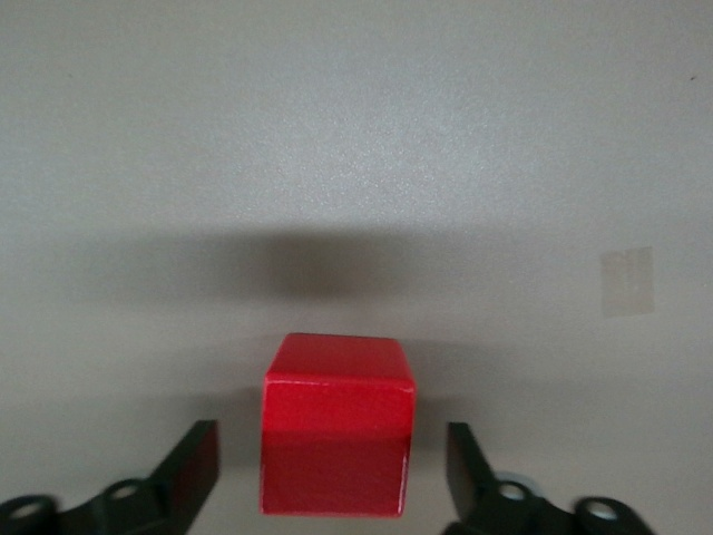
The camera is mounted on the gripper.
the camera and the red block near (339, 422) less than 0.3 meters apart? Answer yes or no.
Yes
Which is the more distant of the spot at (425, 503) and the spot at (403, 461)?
That's the spot at (425, 503).
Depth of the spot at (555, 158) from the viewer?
Somewhere near 0.178 meters.
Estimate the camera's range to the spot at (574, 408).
About 0.194 meters from the camera.
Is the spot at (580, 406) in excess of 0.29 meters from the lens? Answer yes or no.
No
